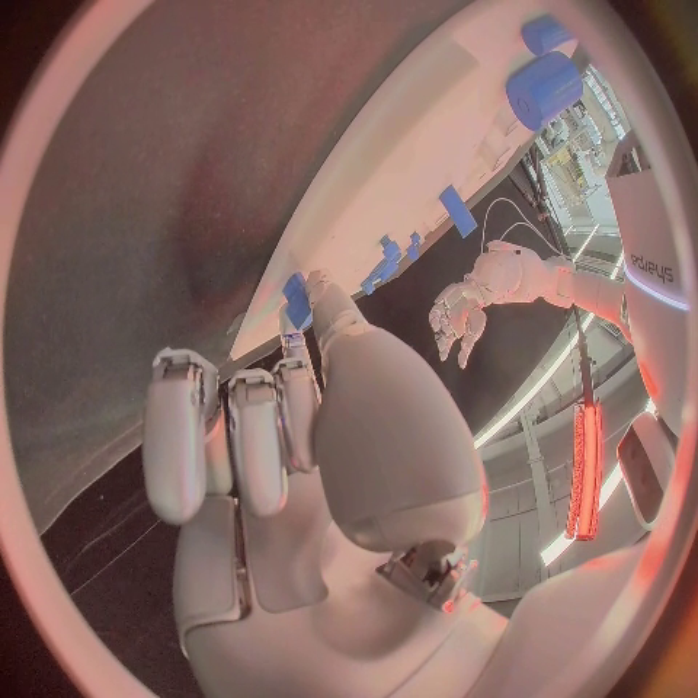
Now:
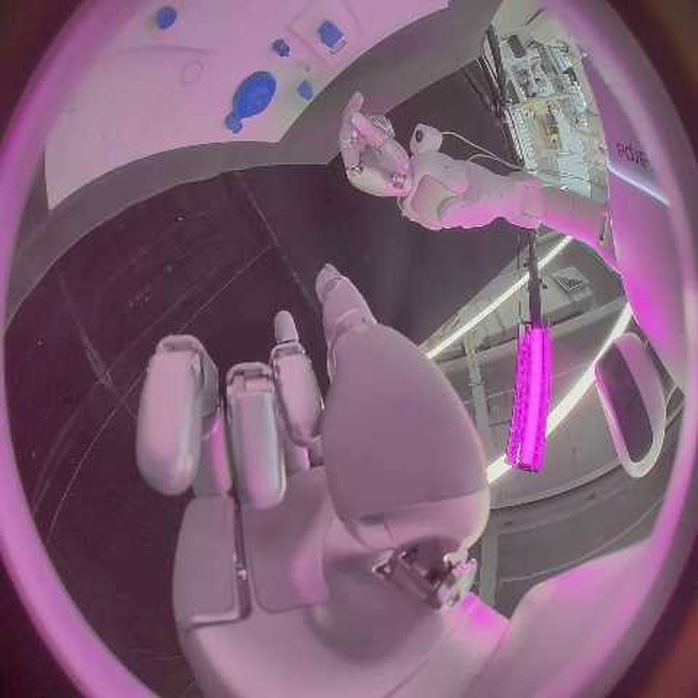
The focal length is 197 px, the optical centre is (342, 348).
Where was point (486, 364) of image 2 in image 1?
[544, 437]
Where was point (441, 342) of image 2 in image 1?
[499, 420]
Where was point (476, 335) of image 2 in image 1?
[532, 406]
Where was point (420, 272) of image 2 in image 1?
[479, 362]
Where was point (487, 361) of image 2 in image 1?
[545, 434]
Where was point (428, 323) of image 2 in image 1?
[487, 409]
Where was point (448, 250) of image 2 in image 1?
[503, 337]
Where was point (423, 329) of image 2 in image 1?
[483, 415]
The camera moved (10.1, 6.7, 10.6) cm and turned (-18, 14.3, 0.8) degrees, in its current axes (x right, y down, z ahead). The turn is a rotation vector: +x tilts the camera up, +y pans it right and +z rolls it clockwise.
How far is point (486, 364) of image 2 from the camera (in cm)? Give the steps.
Same point in image 1: (544, 437)
Lens distortion: too large to triangulate
Depth ≈ 261.1 cm
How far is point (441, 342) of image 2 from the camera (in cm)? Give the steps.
Same point in image 1: (499, 420)
Lens distortion: too large to triangulate
Depth ≈ 251.7 cm
